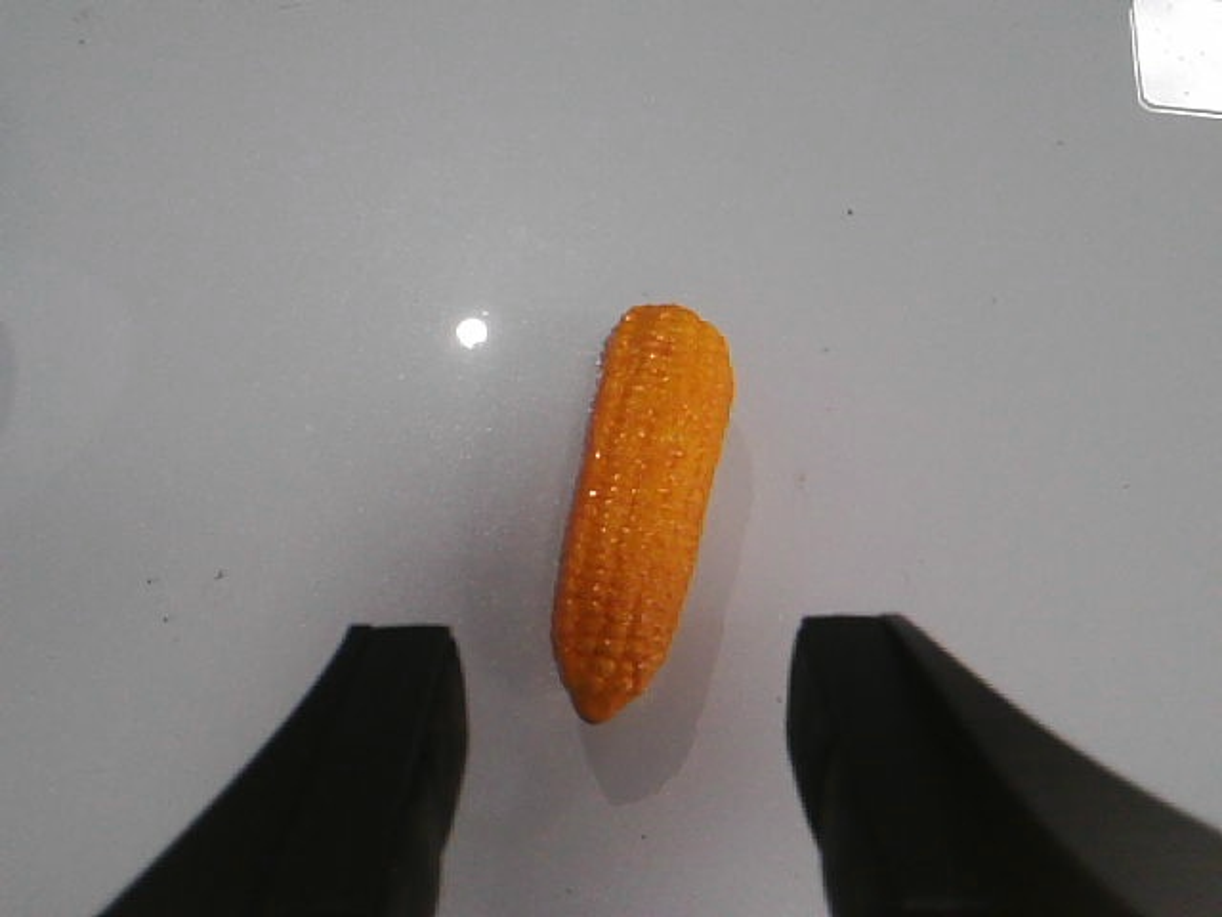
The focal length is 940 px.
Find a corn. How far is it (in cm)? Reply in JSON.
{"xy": [663, 400], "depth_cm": 29.3}
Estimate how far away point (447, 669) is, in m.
0.100
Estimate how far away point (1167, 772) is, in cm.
28.4
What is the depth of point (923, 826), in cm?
8.1
